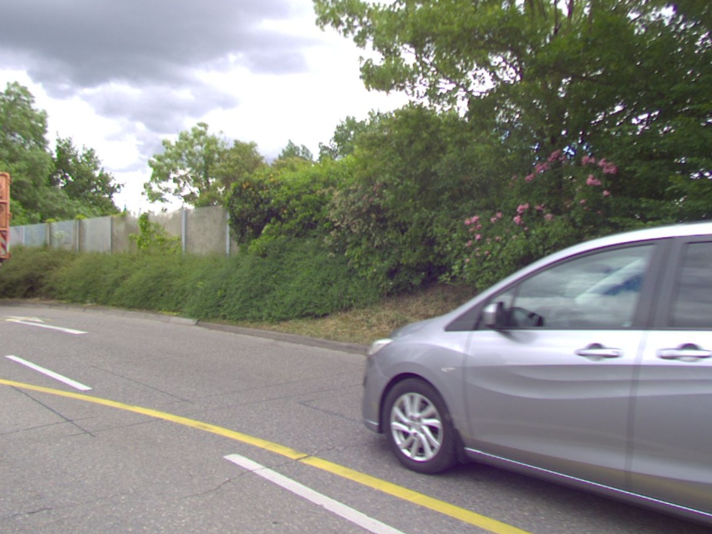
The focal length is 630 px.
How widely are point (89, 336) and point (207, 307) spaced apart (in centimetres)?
232

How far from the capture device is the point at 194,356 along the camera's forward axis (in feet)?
32.0

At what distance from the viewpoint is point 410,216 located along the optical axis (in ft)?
35.7

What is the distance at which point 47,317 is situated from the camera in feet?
55.1

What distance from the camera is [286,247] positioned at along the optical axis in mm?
12549

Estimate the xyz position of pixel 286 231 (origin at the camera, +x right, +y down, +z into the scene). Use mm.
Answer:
(-1395, -690, 12580)

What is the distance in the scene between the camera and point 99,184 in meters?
49.9

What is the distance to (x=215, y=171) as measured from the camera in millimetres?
18980

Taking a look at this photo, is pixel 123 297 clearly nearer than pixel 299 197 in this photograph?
No

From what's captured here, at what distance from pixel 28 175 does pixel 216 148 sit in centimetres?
3178

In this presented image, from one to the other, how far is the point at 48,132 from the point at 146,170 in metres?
34.2

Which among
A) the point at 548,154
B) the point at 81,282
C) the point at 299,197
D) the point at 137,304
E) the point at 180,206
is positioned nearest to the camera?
the point at 548,154

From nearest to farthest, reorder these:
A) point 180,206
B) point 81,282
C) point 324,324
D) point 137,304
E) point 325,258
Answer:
point 324,324 → point 325,258 → point 137,304 → point 81,282 → point 180,206

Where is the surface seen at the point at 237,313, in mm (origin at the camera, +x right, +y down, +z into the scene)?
(-2280, 863, 12034)

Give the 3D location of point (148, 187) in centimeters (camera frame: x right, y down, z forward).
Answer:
(-624, -234, 1879)

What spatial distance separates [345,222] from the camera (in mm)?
11797

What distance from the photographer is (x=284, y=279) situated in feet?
39.5

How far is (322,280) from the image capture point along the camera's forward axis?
11732 mm

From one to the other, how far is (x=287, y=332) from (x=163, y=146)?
9.47 meters

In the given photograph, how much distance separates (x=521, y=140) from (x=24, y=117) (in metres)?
46.7

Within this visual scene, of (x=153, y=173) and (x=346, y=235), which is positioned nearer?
(x=346, y=235)

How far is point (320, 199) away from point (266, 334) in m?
3.09

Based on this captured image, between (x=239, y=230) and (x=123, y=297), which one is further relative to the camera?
(x=123, y=297)
